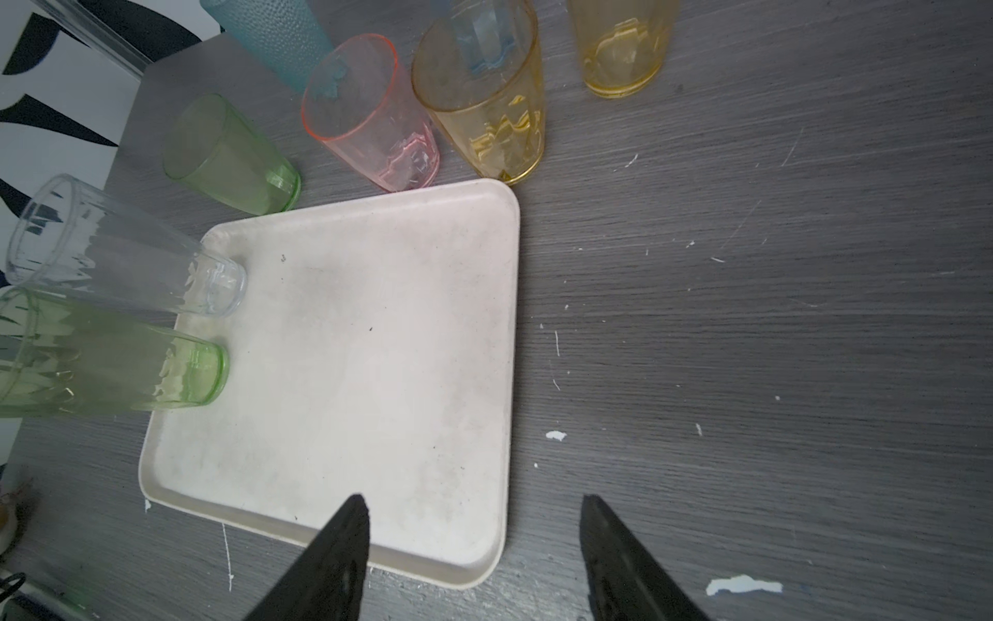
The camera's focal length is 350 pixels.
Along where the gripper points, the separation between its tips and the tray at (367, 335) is 193 mm.
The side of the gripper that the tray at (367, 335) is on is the left.
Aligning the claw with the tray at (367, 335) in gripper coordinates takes 99 mm to the left and 60 mm down.
